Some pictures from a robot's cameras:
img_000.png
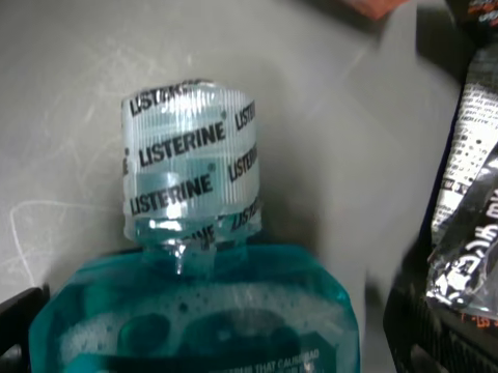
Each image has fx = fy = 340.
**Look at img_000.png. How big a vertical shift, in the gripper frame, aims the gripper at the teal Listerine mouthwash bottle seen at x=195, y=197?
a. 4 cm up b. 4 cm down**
a

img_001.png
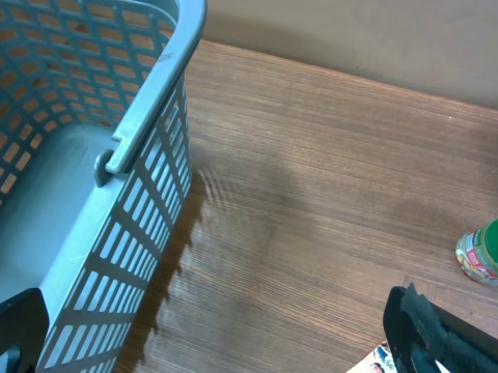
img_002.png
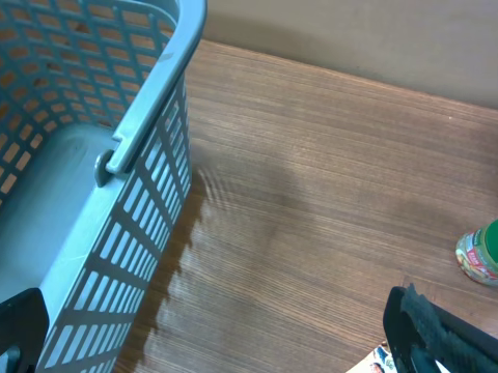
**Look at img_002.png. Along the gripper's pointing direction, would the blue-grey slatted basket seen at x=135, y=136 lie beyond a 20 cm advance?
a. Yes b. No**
b

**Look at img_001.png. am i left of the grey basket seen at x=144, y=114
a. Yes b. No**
b

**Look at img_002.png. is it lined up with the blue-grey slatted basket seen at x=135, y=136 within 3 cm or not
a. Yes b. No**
b

